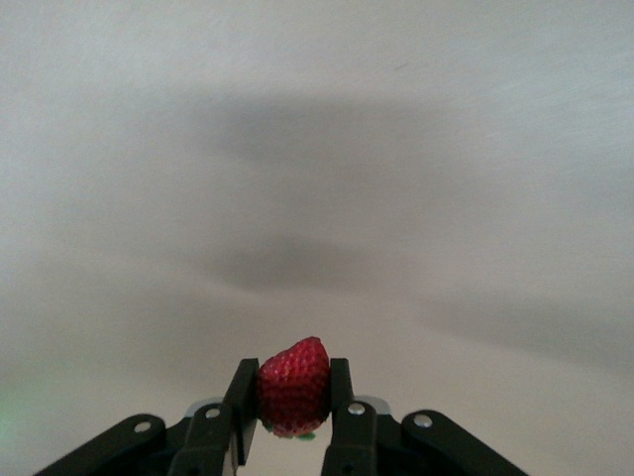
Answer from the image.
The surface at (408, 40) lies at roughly 205 millimeters from the camera.
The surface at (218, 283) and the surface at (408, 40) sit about 207 millimeters from each other.
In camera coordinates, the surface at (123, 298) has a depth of 326 millimeters.
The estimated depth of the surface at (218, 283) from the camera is 292 millimeters.
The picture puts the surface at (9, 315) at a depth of 376 millimeters.
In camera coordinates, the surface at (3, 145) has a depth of 309 millimeters.
